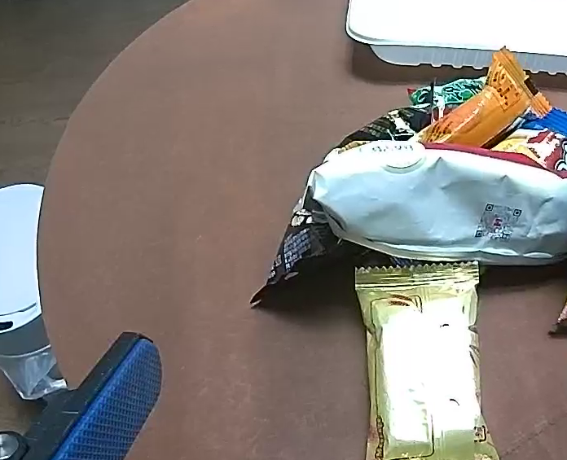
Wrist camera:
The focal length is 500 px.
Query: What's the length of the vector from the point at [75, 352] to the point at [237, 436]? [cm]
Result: 10.9
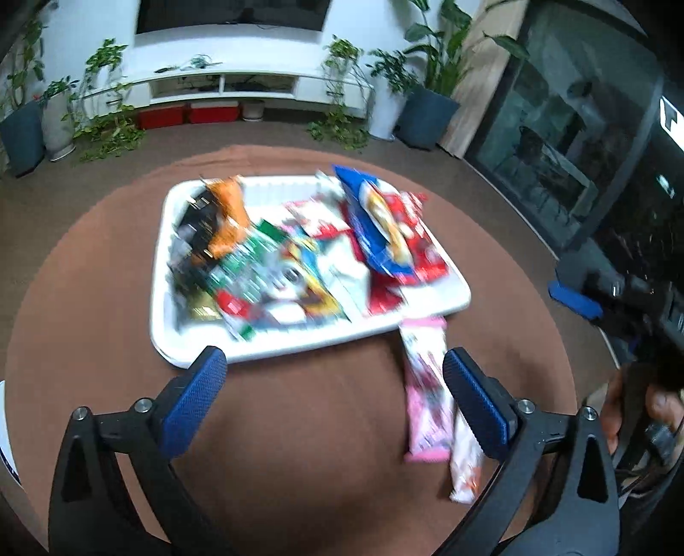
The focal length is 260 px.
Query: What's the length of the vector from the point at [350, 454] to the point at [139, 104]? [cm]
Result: 217.6
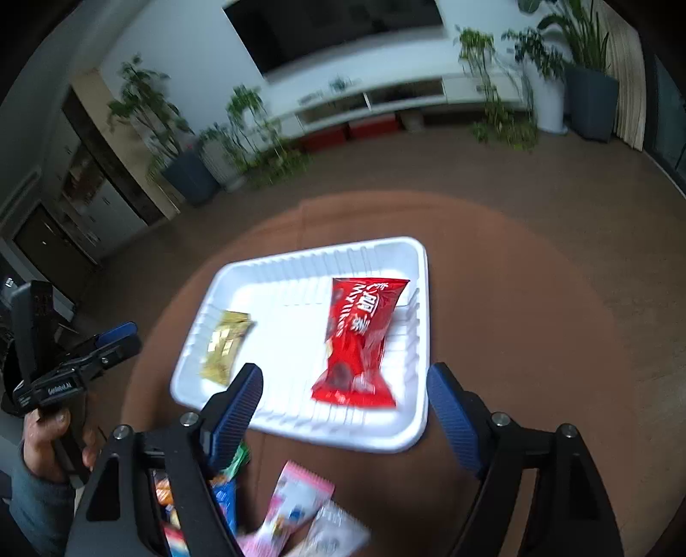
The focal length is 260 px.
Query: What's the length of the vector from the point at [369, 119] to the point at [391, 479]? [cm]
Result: 209.0
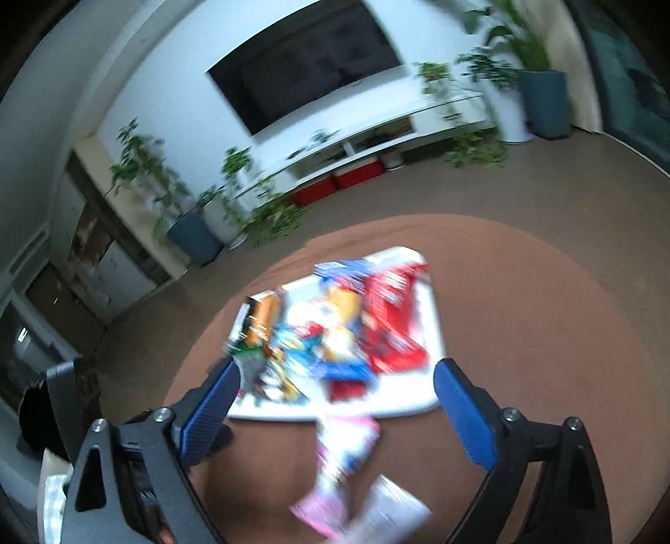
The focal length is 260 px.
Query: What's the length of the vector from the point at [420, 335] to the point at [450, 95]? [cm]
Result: 197.8
